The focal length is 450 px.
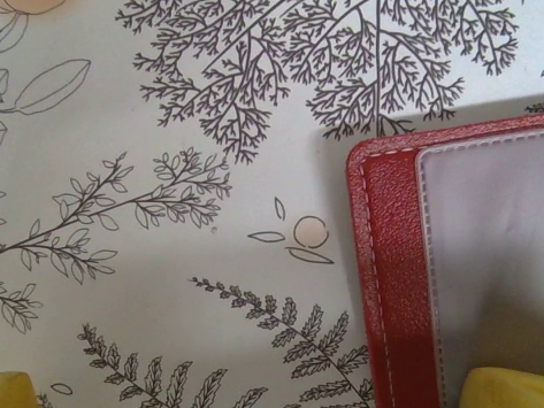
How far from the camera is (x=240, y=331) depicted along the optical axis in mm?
98

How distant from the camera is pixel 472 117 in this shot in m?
0.098

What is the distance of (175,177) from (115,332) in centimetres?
3.8

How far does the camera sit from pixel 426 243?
9.0 centimetres

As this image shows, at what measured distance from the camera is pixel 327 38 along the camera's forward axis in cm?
10.0

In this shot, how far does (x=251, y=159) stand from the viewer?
10.0 cm

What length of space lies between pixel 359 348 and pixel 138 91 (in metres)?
0.076

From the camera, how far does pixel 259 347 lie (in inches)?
3.87

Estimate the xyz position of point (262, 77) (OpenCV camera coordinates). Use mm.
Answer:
(-2, -28, 100)

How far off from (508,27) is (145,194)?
0.283 ft

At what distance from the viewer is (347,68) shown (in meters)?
0.100

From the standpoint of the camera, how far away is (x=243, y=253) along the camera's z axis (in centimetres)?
9.9

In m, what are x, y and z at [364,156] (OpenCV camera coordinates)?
(0.018, -0.009, 0.091)

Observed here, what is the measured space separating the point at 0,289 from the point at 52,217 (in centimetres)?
2.1

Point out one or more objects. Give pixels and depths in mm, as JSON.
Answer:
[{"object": "flower-printed bench", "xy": [163, 122], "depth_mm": 101}]
